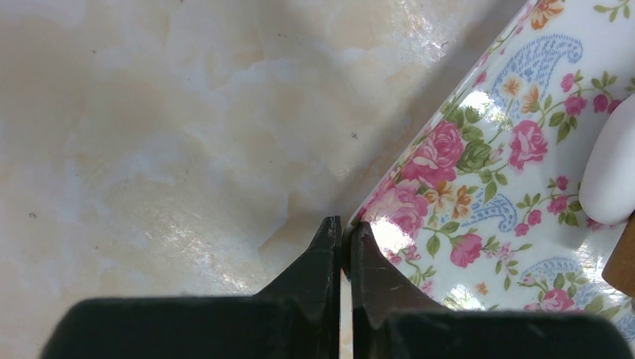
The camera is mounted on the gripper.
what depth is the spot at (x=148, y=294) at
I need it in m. 0.153 metres.
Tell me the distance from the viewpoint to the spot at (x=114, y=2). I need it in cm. 12.4 centimetres.
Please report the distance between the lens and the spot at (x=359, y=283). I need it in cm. 8.6 centimetres.
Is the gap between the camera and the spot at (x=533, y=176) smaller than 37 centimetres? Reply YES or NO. YES.
